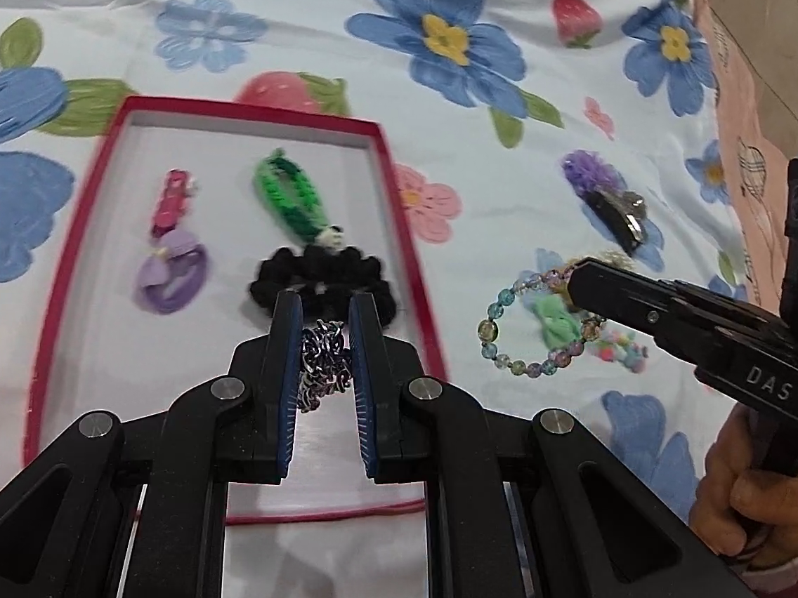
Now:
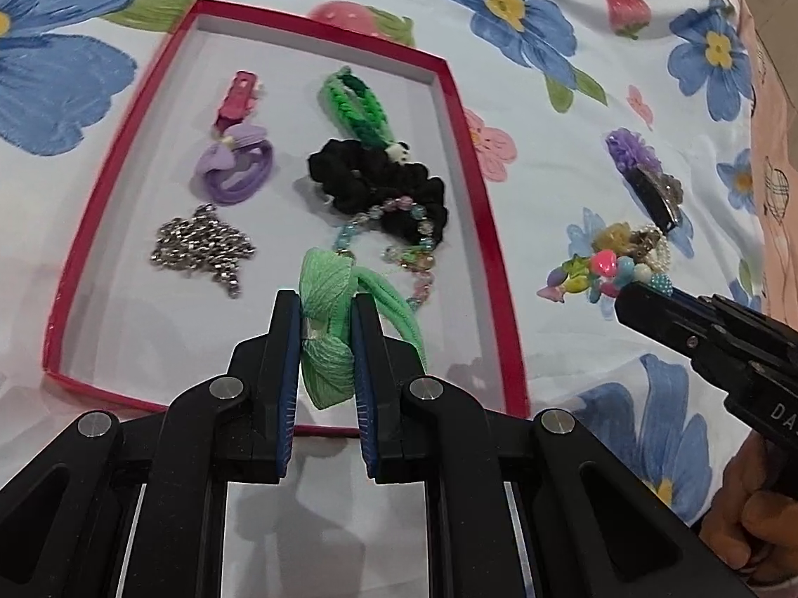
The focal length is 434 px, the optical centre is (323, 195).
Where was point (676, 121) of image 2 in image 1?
[638, 125]
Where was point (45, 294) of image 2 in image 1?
[19, 413]
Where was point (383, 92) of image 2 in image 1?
[316, 171]
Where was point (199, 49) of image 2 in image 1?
[135, 146]
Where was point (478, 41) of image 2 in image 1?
[417, 88]
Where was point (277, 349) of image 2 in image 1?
on the gripper
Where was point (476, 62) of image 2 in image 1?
[416, 112]
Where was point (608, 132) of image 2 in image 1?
[564, 156]
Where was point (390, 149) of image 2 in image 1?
[322, 235]
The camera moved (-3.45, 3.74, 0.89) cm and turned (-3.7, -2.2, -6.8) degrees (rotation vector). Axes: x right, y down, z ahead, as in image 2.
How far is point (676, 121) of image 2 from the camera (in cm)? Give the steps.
Match in image 1: (638, 125)
Lens distortion: too large to triangulate
Depth by eye ≈ 58.3 cm
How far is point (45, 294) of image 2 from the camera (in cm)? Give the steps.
Match in image 1: (19, 413)
Lens distortion: too large to triangulate
Depth by eye ≈ 16.3 cm
